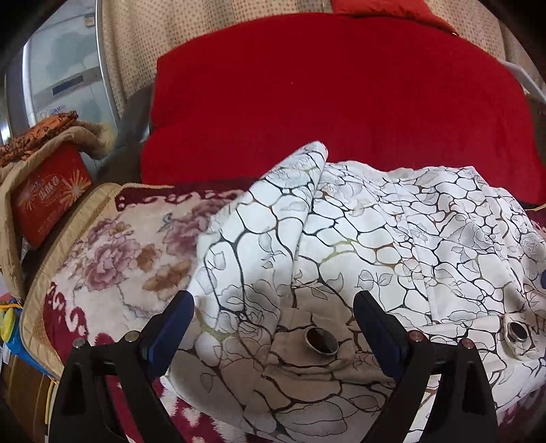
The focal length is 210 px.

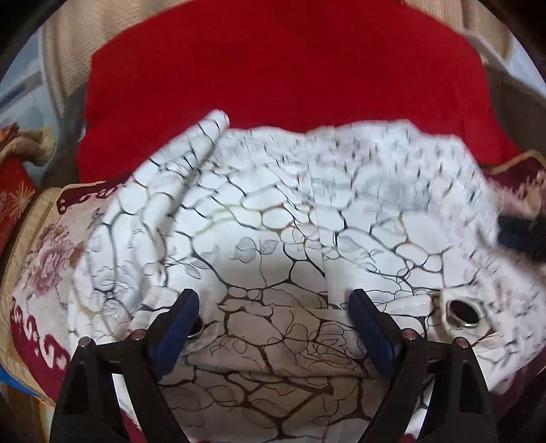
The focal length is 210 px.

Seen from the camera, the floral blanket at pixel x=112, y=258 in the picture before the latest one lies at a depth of 28 centimeters.
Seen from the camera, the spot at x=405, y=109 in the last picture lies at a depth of 32 centimeters.
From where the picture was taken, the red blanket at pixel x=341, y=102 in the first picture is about 37 centimeters away.
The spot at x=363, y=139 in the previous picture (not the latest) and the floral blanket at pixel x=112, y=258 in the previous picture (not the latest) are 53 centimeters apart.
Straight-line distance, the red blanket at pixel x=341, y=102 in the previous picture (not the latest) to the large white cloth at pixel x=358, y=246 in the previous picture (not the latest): 37 centimeters.
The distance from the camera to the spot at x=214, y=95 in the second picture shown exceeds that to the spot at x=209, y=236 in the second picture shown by 20 centimeters.
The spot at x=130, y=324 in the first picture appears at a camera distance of 18 centimeters.
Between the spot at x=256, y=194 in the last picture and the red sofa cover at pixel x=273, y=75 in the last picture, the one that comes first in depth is the spot at x=256, y=194 in the last picture.
